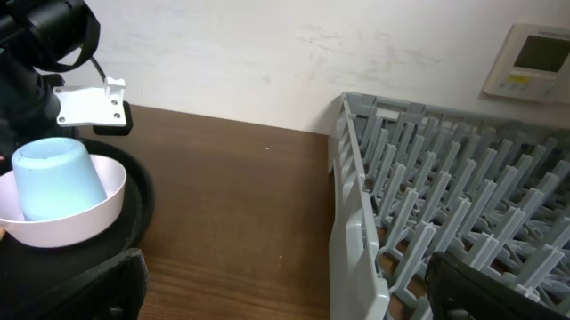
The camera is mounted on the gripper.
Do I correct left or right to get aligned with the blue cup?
Should be left.
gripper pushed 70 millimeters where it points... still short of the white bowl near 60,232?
Yes.
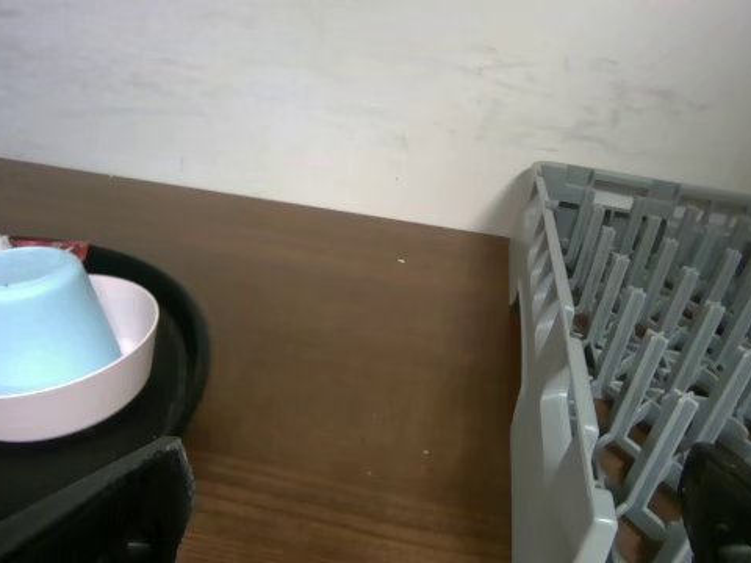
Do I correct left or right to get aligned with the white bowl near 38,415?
Should be left.
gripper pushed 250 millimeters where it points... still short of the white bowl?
No.
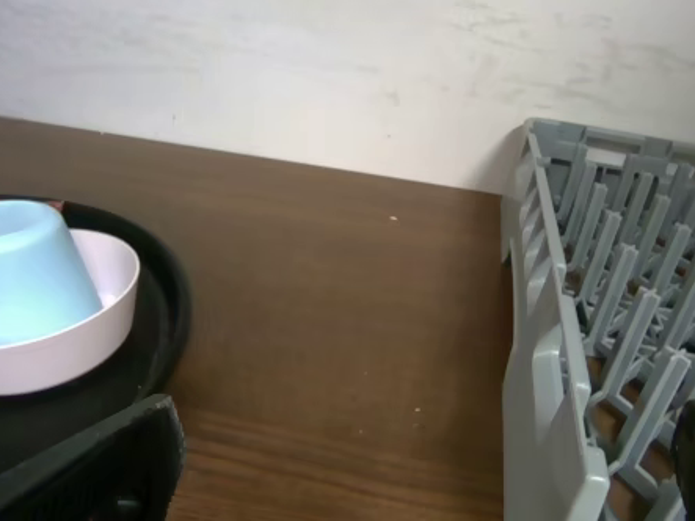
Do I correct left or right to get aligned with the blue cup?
Should be left.
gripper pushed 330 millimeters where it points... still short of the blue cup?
No.
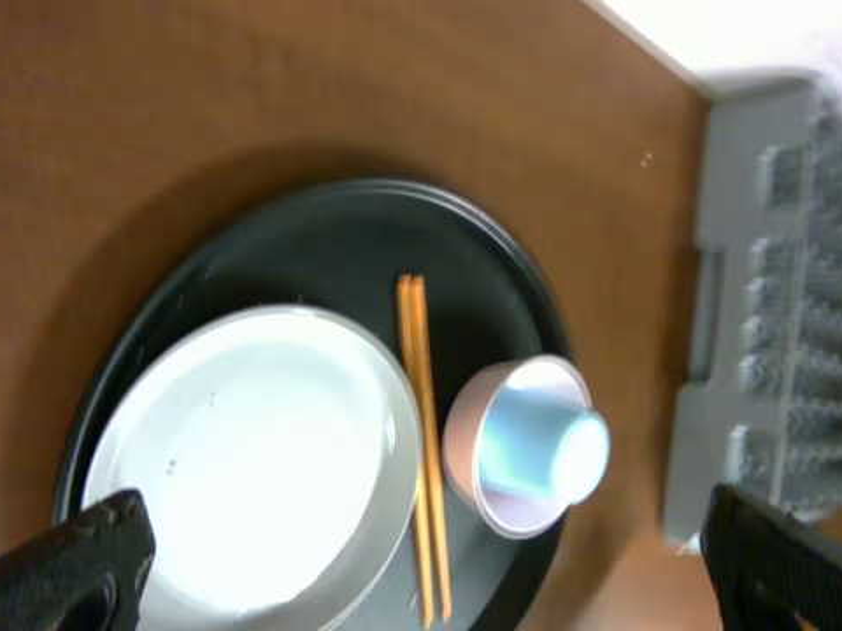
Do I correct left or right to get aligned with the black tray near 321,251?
Should be left.
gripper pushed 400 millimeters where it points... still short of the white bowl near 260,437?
No.
